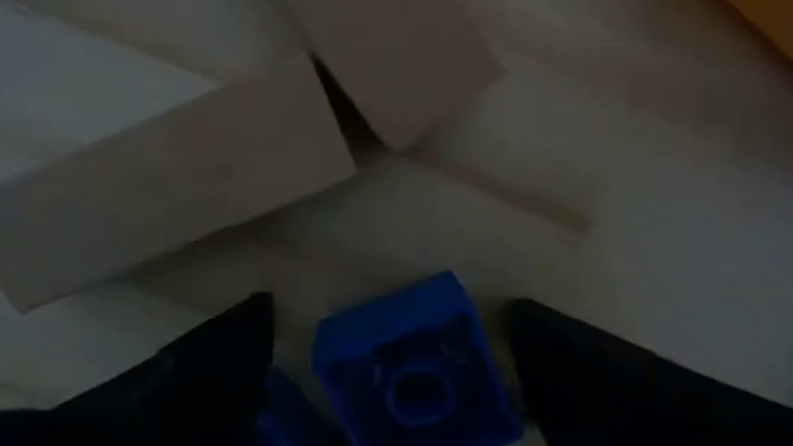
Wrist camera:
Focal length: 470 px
In the gripper's frame of reference, is the blue block located at (413, 379) up or down from the jaws' axis, and how much? Give it in m. Tell me briefly.
Target offset 0.005m down.
how much to nudge the hand left or right for the blue block located at (413, 379)
Give it in m. Answer in a sentence.
It comes to 0.002m to the right.
